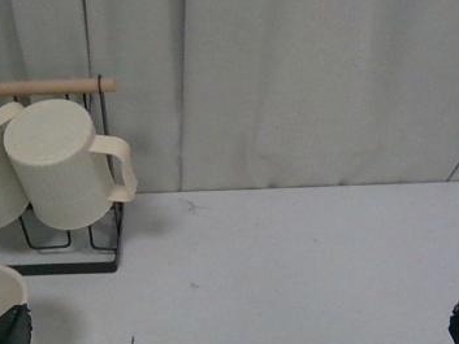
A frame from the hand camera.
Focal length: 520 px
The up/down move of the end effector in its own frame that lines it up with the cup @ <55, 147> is 10.6 cm down.
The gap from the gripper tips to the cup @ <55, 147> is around 33.6 cm.
